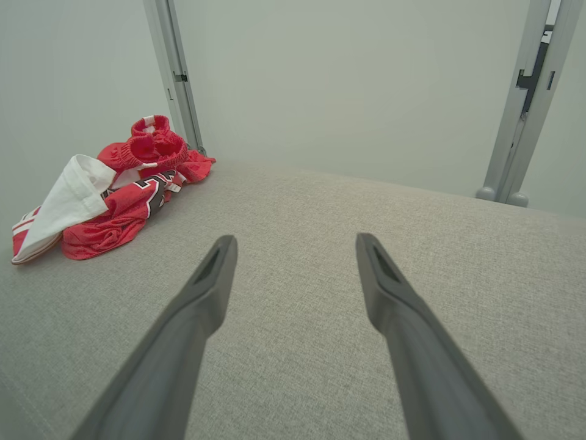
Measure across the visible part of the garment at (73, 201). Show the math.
Physical size: about 15.6 cm
Edge pixels: (22, 263), (104, 165)
Apparent size = sqrt((104 - 22)^2 + (263 - 165)^2) = 128 px
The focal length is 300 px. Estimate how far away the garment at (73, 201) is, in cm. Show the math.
Distance = focal length * physical size / apparent size = 300 * 15.6 / 128 = 36.6 cm
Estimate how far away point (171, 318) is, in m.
0.074
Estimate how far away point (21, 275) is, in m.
0.356
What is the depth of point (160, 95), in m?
0.959
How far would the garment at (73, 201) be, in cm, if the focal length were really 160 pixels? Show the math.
Distance = focal length * physical size / apparent size = 160 * 15.6 / 128 = 19.5 cm
